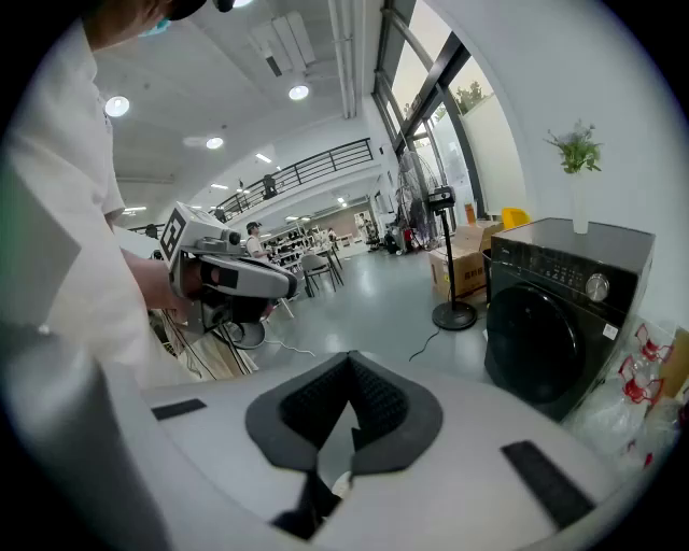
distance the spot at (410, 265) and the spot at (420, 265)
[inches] 8.0 in.
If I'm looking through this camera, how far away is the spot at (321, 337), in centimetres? 172.9 cm.
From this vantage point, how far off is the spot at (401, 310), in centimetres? 176.2 cm.
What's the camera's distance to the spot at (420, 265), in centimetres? 284.1 cm.
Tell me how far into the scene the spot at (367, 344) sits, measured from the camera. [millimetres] 1419 mm.
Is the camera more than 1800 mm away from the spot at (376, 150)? Yes.
